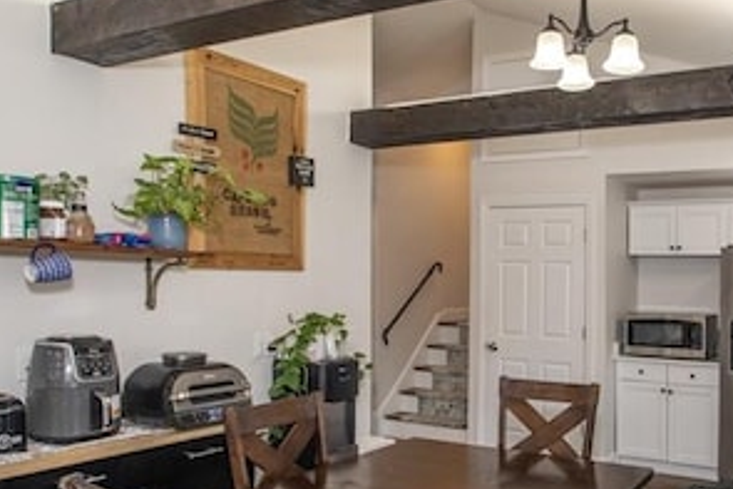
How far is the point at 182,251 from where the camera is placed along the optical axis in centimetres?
351

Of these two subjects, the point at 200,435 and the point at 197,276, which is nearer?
the point at 200,435

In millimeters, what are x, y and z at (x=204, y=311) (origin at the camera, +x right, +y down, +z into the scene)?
(-740, 332, 3880)

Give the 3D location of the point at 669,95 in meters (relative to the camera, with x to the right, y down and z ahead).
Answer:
(1.61, -0.79, 4.11)

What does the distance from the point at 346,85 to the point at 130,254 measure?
6.24 ft

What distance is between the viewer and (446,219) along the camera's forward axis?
756 centimetres

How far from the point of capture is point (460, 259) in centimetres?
774

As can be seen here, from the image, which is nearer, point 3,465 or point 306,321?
point 3,465

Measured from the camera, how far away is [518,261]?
19.7ft

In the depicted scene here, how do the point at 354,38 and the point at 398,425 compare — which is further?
the point at 398,425

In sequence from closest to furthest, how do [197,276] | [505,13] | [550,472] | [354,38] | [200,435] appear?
1. [550,472]
2. [200,435]
3. [197,276]
4. [354,38]
5. [505,13]

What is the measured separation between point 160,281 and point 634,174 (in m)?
3.46

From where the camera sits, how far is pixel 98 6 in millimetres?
3210

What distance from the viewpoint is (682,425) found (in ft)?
17.6

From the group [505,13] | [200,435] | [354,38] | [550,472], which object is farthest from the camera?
[505,13]

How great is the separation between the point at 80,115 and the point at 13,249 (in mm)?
665

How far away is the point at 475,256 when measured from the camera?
623 cm

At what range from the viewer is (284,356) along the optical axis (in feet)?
13.5

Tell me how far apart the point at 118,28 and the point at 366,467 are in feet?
5.97

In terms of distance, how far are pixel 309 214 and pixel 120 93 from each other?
1.22 meters

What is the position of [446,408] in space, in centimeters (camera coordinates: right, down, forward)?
(68, 140, 656)

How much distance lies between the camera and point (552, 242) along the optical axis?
586 centimetres

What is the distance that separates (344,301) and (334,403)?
0.76 meters
